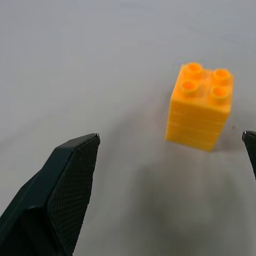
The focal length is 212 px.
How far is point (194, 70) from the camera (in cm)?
13.2
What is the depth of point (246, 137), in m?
0.099
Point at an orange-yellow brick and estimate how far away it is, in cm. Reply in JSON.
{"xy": [200, 105], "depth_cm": 11.4}
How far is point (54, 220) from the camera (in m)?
0.058
